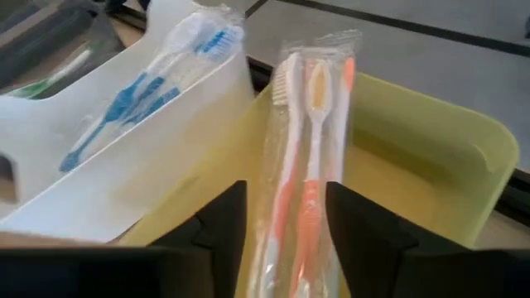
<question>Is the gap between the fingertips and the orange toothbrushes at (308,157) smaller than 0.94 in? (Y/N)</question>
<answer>N</answer>
